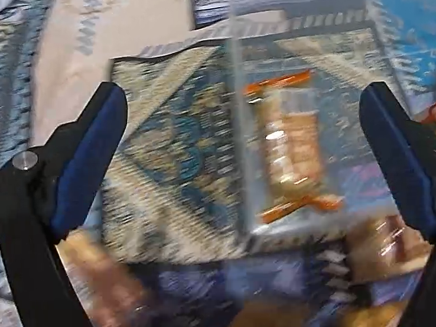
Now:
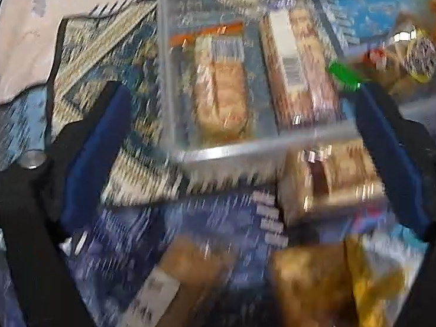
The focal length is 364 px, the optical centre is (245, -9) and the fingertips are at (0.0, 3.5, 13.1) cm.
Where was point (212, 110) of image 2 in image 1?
[285, 168]
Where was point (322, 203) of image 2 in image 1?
[401, 268]
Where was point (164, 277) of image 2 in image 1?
out of view
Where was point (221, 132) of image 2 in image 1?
[293, 191]
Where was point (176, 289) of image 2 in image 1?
out of view
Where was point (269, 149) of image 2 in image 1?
[343, 210]
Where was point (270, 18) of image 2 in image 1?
[336, 65]
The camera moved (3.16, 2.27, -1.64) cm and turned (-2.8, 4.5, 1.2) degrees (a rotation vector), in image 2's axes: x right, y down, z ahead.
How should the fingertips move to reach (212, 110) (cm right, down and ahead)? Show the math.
In image 1: (285, 168)
Lens distortion: too large to triangulate
Estimated depth ≈ 22.6 cm
Right of the camera ≈ -2.1 cm
Down from the camera ≈ 7.7 cm
From the fingertips = (right, down, depth) - fingertips = (-2.1, 7.7, 22.6) - (0.0, 3.5, 13.1) = (-2.1, 4.2, 9.5) cm
Would the fingertips close on that exact spot? no
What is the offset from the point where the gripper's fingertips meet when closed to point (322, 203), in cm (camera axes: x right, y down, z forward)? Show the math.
In image 1: (401, 268)
Lens distortion: too large to triangulate
Estimated depth ≈ 15.9 cm
Right of the camera ≈ 3.9 cm
Down from the camera ≈ 10.7 cm
From the fingertips = (right, down, depth) - fingertips = (3.9, 10.7, 15.9) - (0.0, 3.5, 13.1) = (3.9, 7.2, 2.8) cm
Would the fingertips close on that exact spot? no
